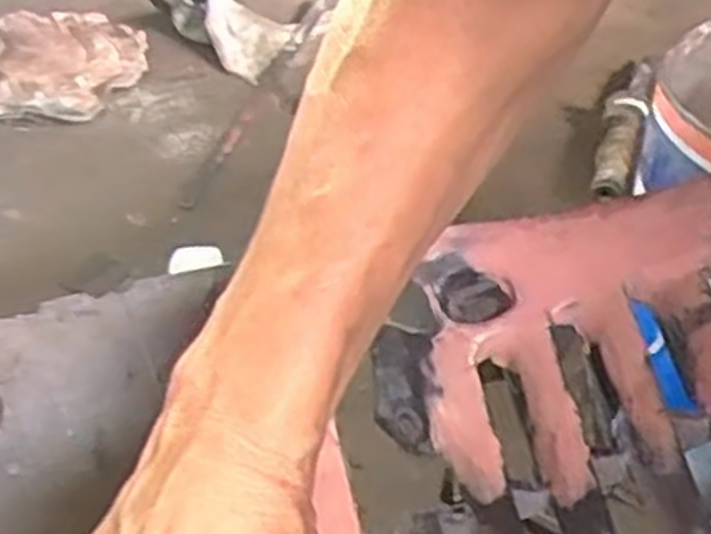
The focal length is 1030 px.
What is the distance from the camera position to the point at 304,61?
2.703 feet

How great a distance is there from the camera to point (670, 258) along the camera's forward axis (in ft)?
1.13

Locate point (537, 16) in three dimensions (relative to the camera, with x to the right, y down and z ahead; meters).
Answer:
(0.054, -0.075, 0.312)

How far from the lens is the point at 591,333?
35.8 centimetres

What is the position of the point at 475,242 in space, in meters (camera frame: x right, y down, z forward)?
(0.043, -0.009, 0.371)

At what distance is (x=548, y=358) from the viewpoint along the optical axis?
359 mm

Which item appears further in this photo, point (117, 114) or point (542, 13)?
point (117, 114)

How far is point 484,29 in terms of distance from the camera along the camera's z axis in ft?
1.00

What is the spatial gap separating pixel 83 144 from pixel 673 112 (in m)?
0.44

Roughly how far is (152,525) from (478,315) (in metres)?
0.15

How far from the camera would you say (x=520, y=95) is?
12.80 inches

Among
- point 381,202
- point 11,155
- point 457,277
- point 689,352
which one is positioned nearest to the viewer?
point 381,202

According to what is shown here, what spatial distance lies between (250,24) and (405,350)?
1.641ft

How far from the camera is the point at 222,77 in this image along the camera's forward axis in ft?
2.64

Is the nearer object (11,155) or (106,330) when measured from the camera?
(106,330)

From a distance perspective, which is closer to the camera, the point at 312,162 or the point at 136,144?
the point at 312,162

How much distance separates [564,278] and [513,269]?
2.0 cm

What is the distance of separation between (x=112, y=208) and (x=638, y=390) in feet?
1.40

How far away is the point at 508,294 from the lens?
14.82 inches

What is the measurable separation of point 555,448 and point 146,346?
0.16 metres

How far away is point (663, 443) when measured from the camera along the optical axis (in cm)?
32.4

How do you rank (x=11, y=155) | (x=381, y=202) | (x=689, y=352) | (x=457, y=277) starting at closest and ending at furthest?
(x=381, y=202) → (x=689, y=352) → (x=457, y=277) → (x=11, y=155)

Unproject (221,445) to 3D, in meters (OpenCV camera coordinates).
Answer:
(-0.039, 0.052, 0.297)
